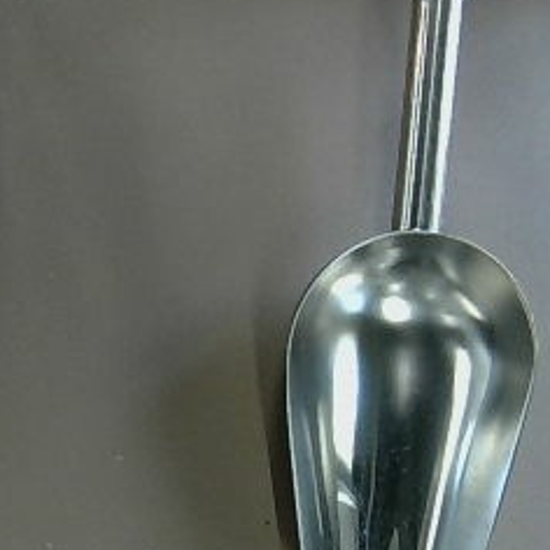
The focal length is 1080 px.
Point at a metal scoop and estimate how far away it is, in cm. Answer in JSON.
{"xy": [411, 336], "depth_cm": 41.9}
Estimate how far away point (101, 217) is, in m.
0.435
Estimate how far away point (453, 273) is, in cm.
40.8
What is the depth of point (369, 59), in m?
0.460
